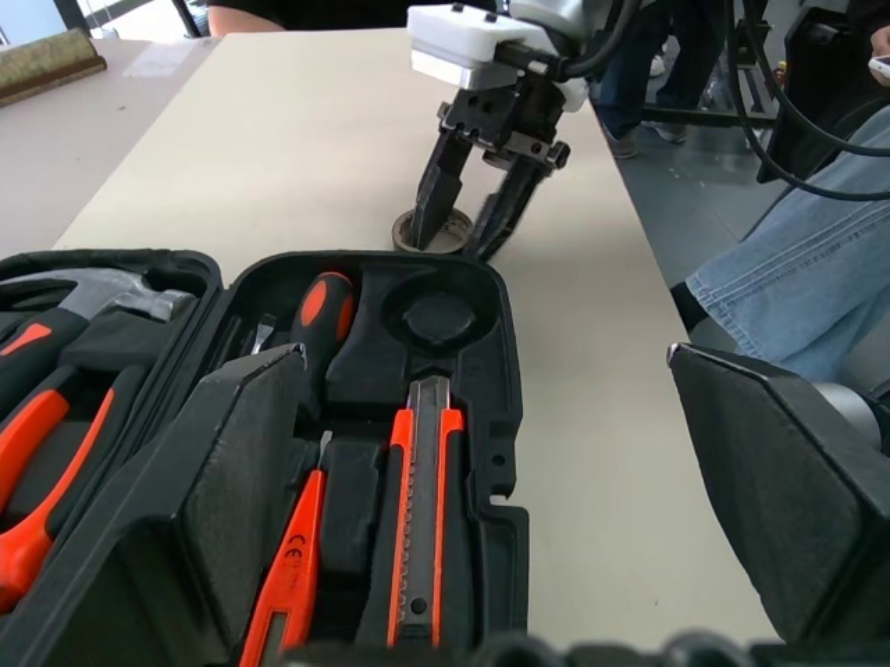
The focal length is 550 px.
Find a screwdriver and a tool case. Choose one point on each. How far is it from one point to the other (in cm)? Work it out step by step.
Screwdriver: at (323, 320), depth ≈ 26.0 cm
Tool case: at (168, 535), depth ≈ 5.8 cm
Difference in the image plane ≈ 4.0 cm
Depth difference = 26.0 − 5.8 = 20.2 cm
Distance = √(difference in the image plane² + depth difference²) = √(4.0² + 20.2²) = 20.6 cm
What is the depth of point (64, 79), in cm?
57.1
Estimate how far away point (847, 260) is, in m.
0.728
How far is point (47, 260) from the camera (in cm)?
29.1
